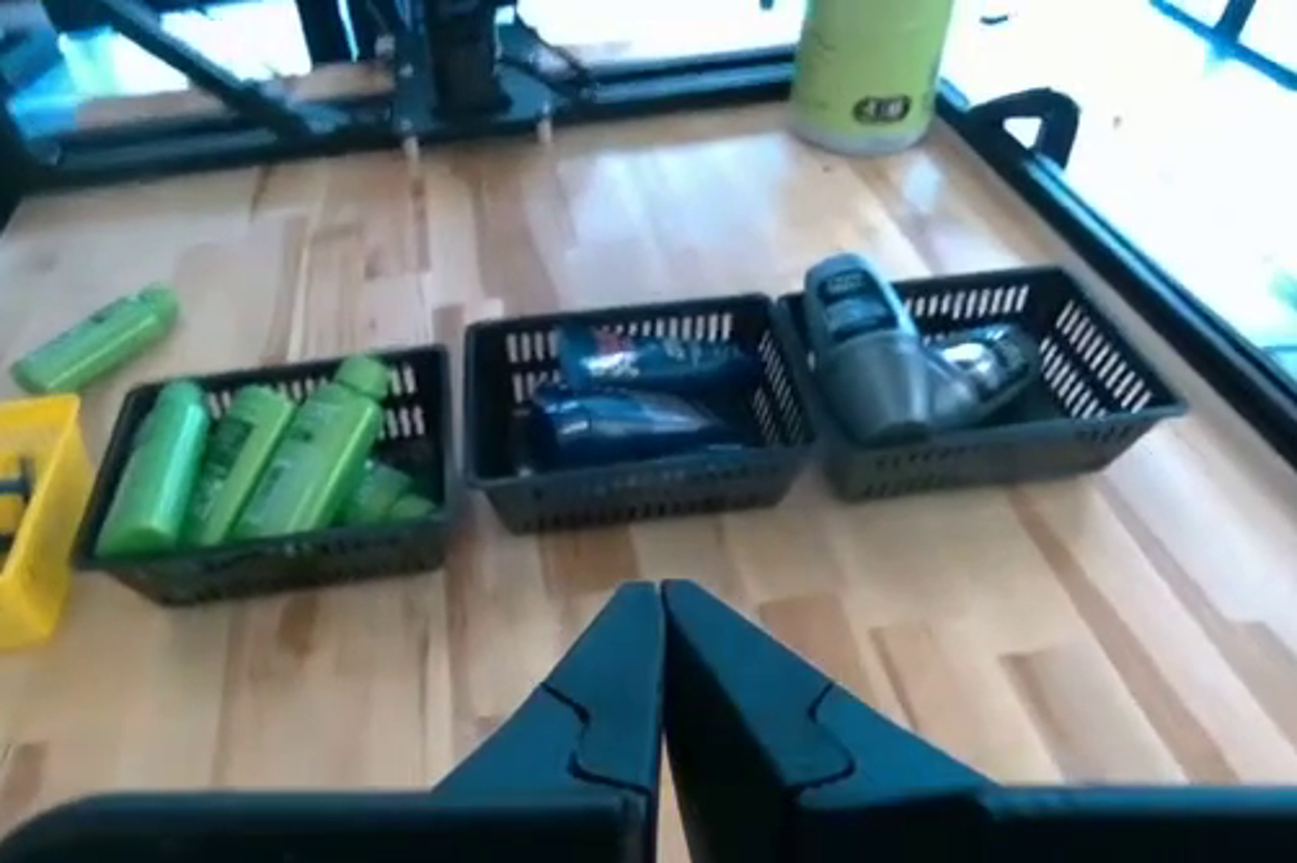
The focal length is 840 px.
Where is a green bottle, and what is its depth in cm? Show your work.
Position in the image: (112, 337)
Opposite edges: (25, 388), (176, 298)
Span in the image = sqrt((176 - 25)**2 + (388 - 298)**2) = 176 px
Real span ~ 9.7 cm
Depth = focal length * real span / span in the image = 840 * 9.7 / 176 = 46.3 cm
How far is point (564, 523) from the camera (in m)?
0.386
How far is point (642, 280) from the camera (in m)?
0.525
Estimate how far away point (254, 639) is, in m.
0.360
